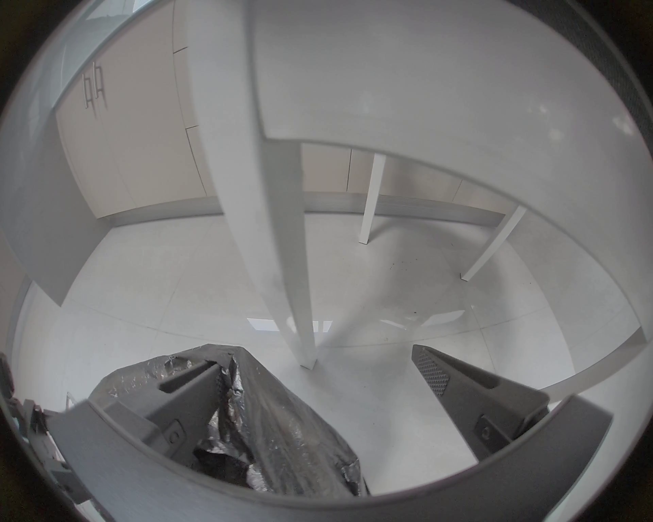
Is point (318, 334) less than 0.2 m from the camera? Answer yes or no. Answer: no
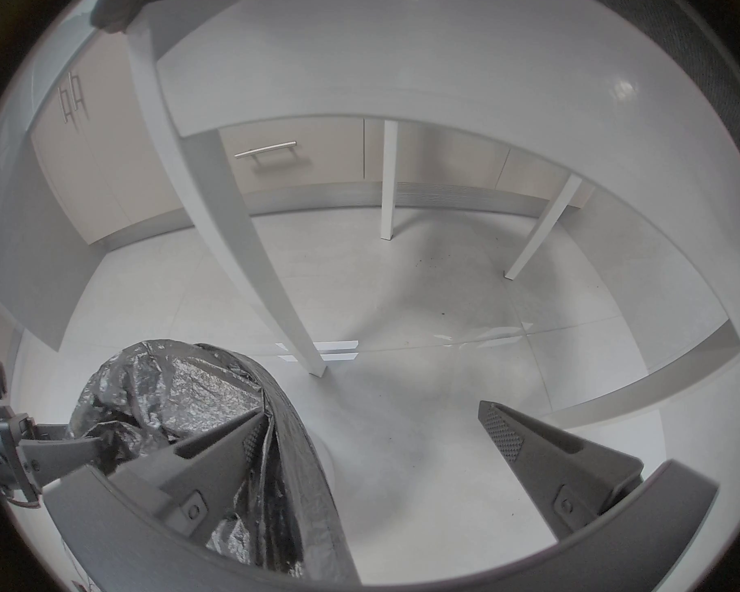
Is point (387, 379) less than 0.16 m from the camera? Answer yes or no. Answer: no
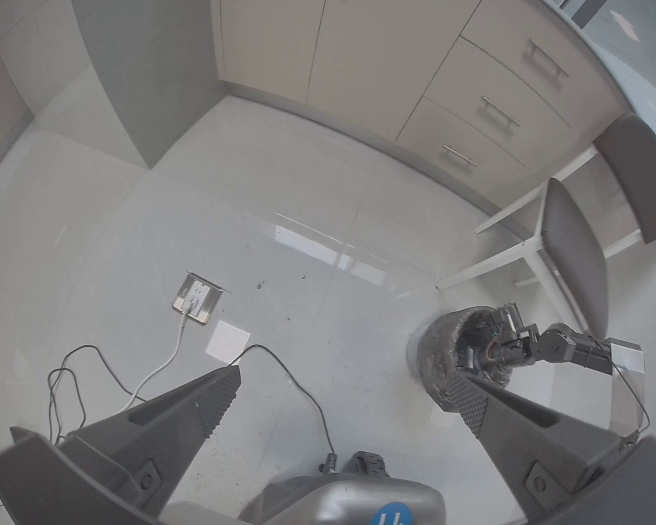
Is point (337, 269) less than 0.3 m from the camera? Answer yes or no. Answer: no
